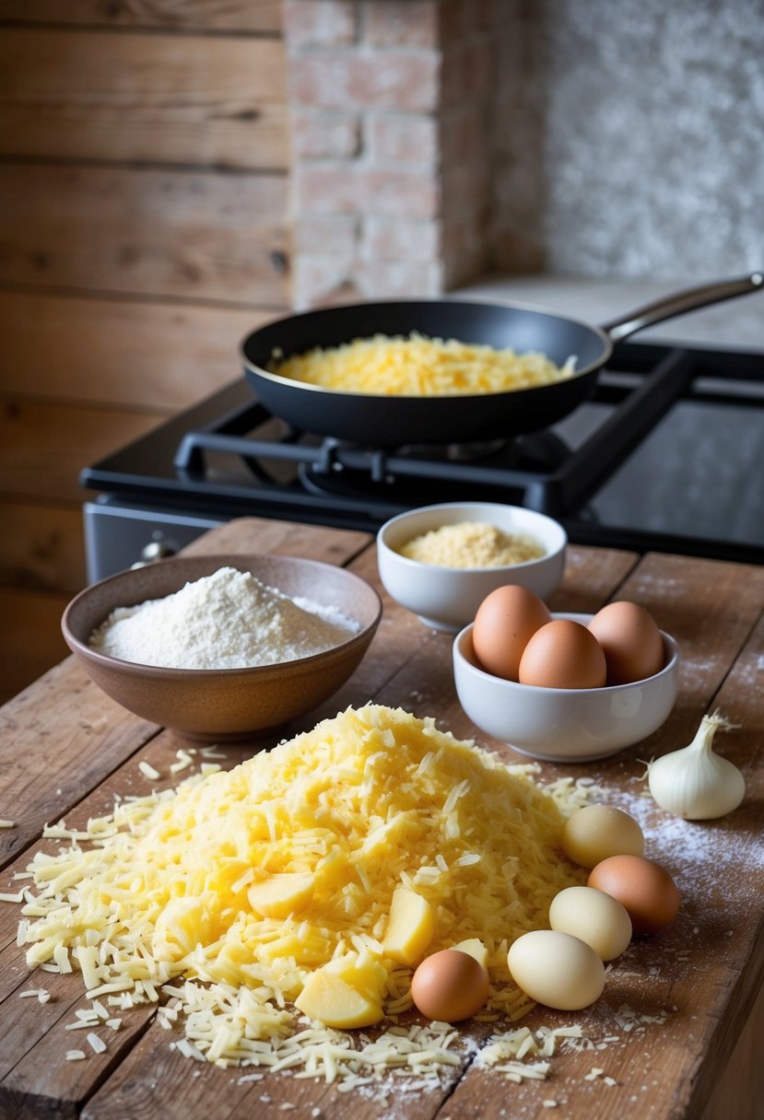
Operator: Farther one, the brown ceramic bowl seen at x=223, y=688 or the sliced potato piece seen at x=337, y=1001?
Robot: The brown ceramic bowl.
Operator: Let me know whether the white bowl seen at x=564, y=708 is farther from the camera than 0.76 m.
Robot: Yes.
